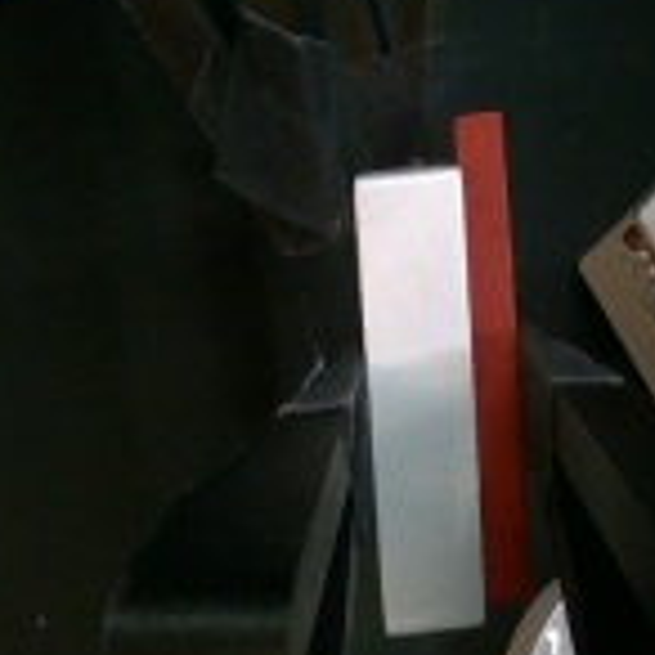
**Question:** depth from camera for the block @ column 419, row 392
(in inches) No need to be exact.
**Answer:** 5 in

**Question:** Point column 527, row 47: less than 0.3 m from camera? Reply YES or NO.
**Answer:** NO

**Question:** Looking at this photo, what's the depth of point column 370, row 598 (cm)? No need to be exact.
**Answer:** 33 cm

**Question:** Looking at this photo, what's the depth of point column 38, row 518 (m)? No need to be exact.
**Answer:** 0.34 m

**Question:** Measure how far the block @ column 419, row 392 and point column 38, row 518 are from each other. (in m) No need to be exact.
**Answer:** 0.26 m

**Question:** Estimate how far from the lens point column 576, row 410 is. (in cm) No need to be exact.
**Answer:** 10 cm

